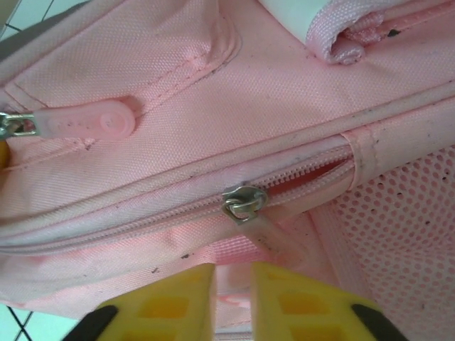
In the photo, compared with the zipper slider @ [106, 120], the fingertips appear lower.
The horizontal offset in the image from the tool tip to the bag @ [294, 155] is 0.019 m to the right.
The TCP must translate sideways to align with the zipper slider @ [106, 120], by 0.044 m to the left.
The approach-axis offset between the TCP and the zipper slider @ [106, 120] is 0.028 m.
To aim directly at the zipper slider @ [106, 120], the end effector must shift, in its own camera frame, up.
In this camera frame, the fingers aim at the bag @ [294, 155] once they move up.
